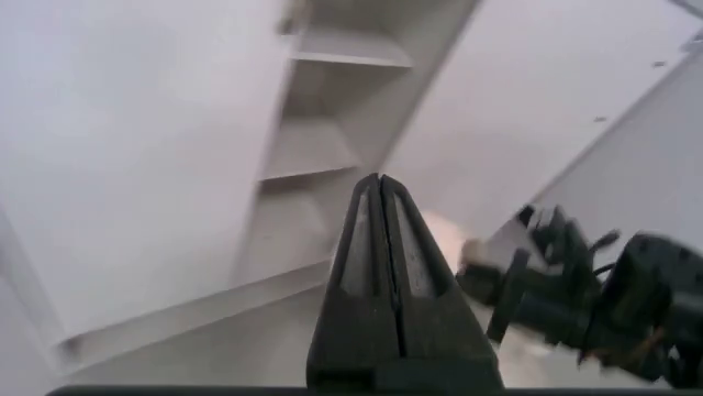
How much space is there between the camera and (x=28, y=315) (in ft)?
1.005

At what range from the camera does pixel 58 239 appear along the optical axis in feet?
0.908

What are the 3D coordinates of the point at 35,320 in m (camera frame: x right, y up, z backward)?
(-0.279, -0.106, -0.315)

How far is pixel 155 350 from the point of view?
480 mm

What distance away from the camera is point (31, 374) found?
1.166 feet

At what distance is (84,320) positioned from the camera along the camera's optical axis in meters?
0.351

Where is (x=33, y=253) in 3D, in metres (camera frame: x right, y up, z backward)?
(-0.241, -0.040, -0.270)

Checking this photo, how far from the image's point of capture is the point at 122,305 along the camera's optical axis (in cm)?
36.9

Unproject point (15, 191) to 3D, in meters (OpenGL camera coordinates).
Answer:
(-0.221, 0.006, -0.234)

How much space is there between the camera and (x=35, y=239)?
264mm

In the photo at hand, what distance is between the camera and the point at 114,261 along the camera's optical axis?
1.083ft

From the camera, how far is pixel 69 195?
0.260 metres
